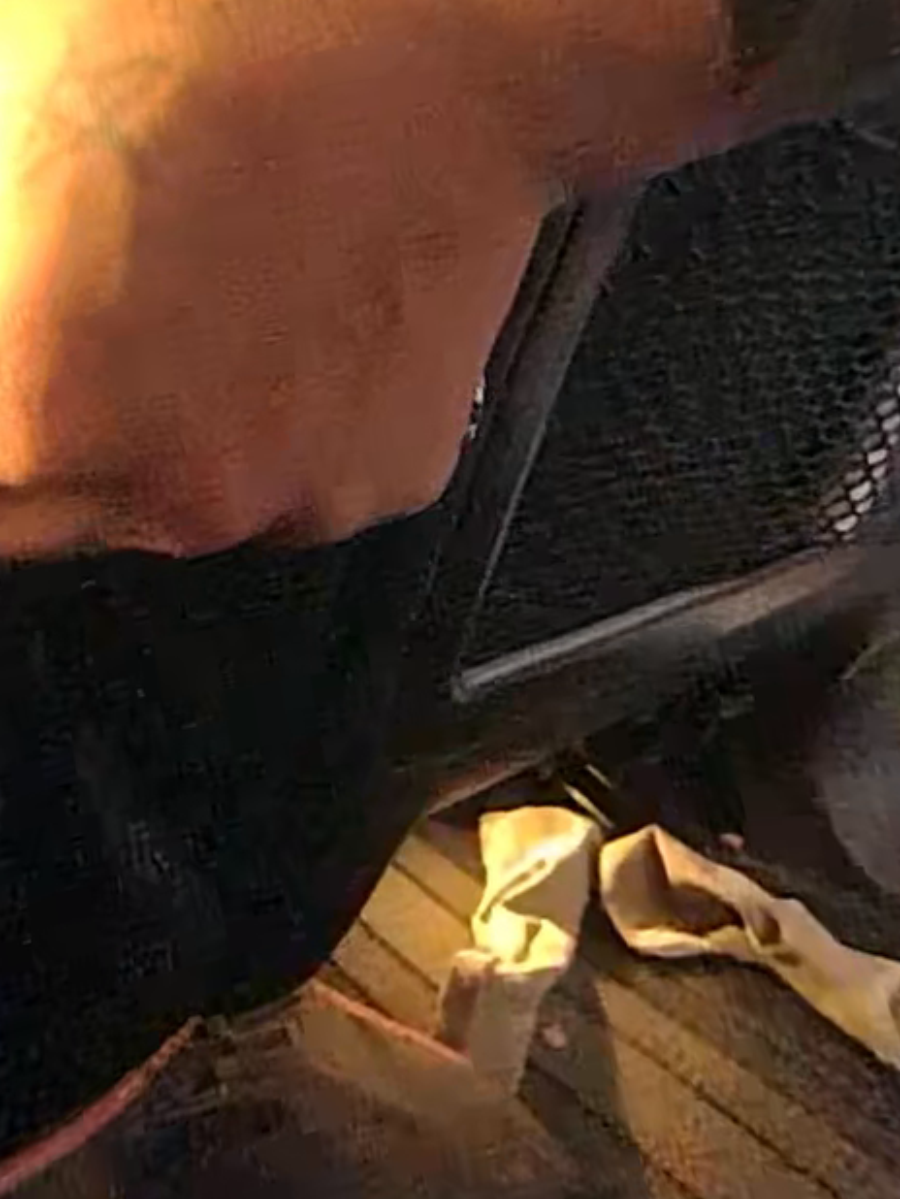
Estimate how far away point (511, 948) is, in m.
0.632
